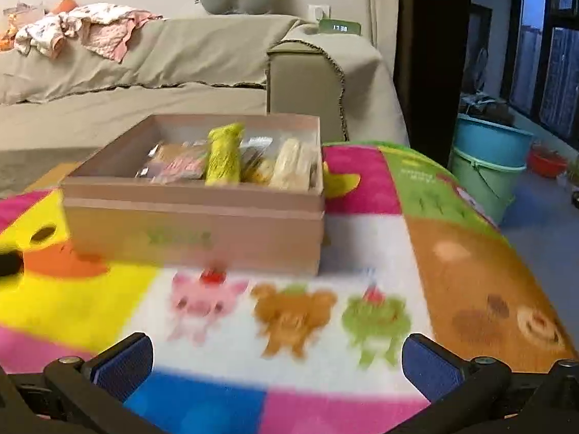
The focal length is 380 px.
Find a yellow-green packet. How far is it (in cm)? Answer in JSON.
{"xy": [225, 153], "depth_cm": 31.5}
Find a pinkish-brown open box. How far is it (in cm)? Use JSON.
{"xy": [194, 232], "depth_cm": 26.4}
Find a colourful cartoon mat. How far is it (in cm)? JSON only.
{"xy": [322, 361], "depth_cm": 21.1}
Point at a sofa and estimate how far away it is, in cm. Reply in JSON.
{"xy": [117, 104], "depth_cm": 107.4}
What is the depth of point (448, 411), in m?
0.066
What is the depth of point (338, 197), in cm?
38.1
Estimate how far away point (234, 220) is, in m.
0.256
